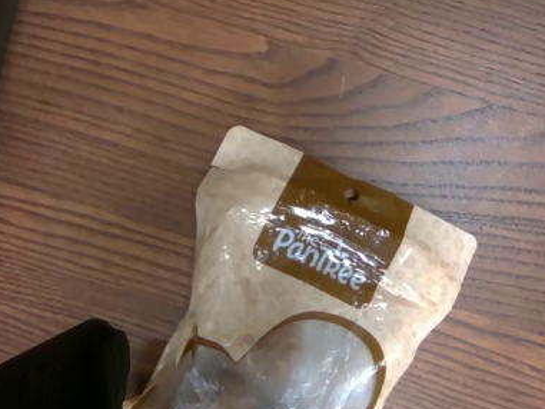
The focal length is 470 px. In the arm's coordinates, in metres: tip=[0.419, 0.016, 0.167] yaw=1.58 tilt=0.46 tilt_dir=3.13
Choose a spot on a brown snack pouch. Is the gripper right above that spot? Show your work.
Brown snack pouch: at (331, 269)
Where the gripper would land: (335, 248)
Gap right in the image ≈ -0.002 m
Gap up in the image ≈ -0.012 m
Image right, in the arm's axes = (cos(yaw), sin(yaw)) = (cos(1.58), sin(1.58)) = (-0.009, 1.000)
Image up, in the arm's axes = (-sin(yaw), cos(yaw)) = (-1.000, -0.009)
Move = gap right × image right + gap up × image up = -0.002 × (-0.009, 1.000) + (-0.012) × (-1.000, -0.009) = (0.012, -0.002) m
Target = tip + move = (0.419, 0.016) + (0.012, -0.002) = (0.431, 0.014) m
Distance to move = √(0.012² + (-0.002)²) = 0.012 m
Lined up (within 0.02 m)? 0.012 < 0.02, so yes
